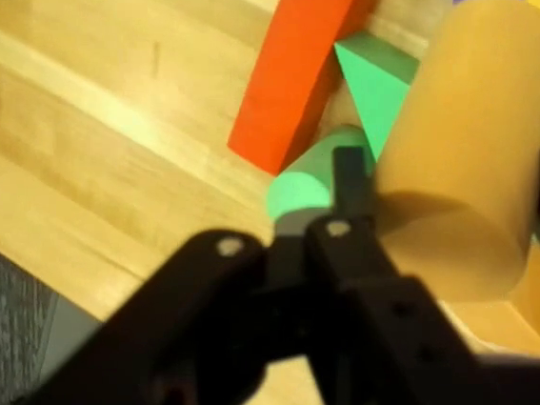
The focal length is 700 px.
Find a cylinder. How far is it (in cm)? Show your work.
Pixel: (459, 166)
Endpoints: (391, 131), (539, 160)
Apparent size = √((539 - 391)² + (160 - 131)²) = 151 px
Physical size ≈ 3.4 cm
Depth = focal length × physical size / apparent size = 700 × 3.4 / 151 = 15.8 cm
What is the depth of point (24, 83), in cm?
51.5
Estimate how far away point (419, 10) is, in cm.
37.7
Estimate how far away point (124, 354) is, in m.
0.091
